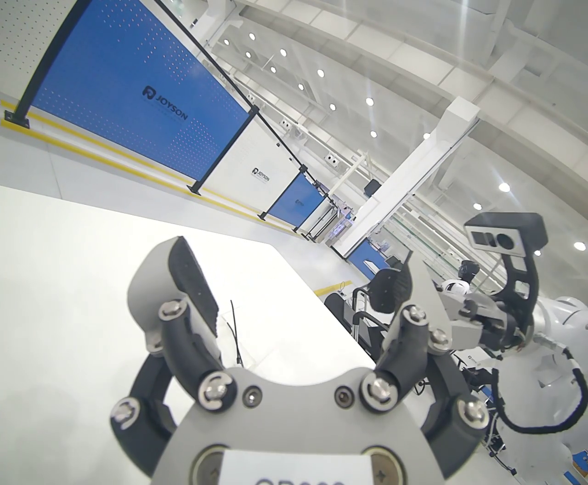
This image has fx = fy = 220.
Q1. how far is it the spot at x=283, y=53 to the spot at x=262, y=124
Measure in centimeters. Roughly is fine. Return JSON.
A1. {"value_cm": 380}

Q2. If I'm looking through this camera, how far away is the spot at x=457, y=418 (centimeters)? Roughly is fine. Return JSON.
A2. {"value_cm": 6}

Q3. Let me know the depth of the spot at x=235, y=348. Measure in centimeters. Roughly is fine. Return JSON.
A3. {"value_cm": 35}

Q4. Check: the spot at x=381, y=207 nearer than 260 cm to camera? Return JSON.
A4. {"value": false}

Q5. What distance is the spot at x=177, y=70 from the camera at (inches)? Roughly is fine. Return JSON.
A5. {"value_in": 62}

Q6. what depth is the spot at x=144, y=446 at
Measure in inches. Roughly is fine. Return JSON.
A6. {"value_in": 2}

